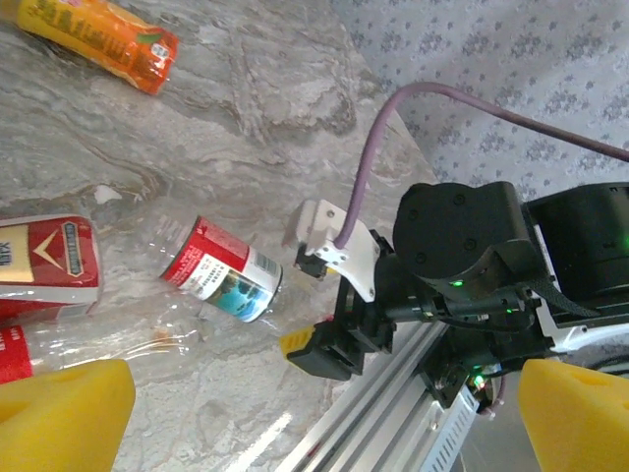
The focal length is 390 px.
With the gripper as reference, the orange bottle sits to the left.
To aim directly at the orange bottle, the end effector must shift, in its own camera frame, up.
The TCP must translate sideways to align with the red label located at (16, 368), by 17.1 cm to the left.
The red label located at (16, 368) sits 21.2 cm from the camera.
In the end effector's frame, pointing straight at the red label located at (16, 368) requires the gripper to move down.
